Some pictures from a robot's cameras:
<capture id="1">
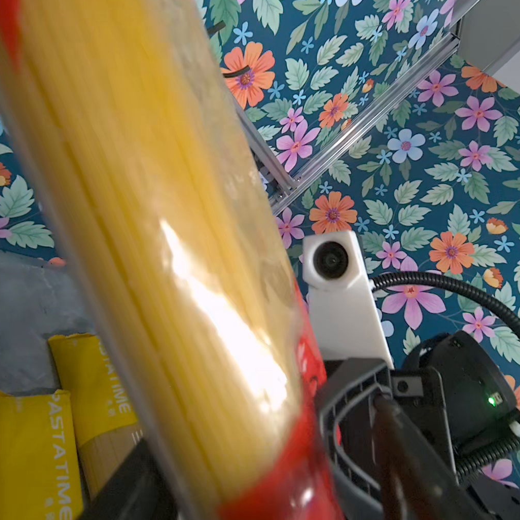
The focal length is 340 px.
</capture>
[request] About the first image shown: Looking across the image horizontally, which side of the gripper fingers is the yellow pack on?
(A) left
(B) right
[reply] A
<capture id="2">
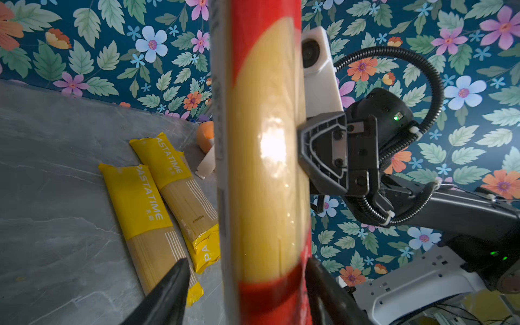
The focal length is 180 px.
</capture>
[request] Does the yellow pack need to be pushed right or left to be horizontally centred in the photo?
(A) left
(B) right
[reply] B
